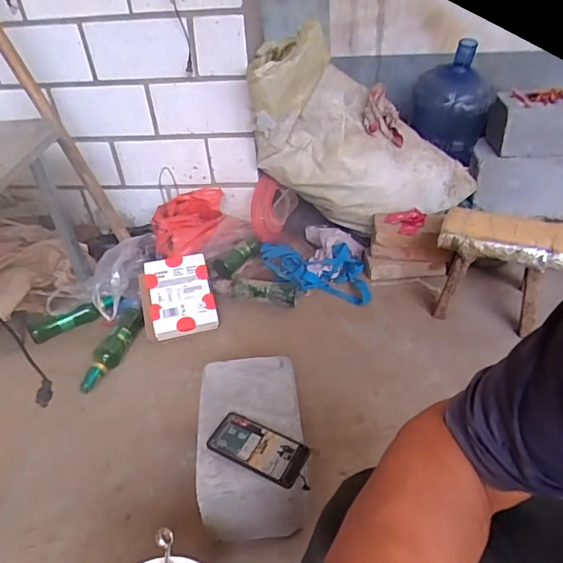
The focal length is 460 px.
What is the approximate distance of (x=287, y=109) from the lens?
3.815ft

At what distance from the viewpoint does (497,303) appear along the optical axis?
1164 mm

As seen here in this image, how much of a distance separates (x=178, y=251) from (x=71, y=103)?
1.740 feet

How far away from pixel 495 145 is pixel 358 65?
0.500m

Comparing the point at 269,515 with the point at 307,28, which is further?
the point at 307,28

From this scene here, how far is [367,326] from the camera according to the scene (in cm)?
120.3

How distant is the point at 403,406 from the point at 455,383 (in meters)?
0.135

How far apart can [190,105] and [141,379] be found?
75.6cm

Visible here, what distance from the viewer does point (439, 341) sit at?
3.683 ft

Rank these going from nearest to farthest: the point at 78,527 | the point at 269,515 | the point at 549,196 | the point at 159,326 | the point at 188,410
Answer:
the point at 269,515 < the point at 78,527 < the point at 188,410 < the point at 159,326 < the point at 549,196

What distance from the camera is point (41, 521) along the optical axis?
0.870 metres

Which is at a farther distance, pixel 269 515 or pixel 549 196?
pixel 549 196

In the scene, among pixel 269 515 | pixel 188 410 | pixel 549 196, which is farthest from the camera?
pixel 549 196

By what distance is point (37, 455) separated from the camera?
3.228 ft

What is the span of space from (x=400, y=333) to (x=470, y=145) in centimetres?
58.4

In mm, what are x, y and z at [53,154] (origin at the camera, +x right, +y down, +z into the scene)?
(-610, -339, 1219)

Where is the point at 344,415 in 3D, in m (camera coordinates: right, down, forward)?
(0.135, 0.288, 0.980)

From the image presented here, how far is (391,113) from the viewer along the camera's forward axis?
1.216 metres

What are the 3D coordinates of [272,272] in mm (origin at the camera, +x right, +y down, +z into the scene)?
(-28, -26, 1352)

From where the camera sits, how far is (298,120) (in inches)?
46.93

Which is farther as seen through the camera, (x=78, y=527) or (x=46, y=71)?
(x=46, y=71)

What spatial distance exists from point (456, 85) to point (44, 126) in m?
1.009

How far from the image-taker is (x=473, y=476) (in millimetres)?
295
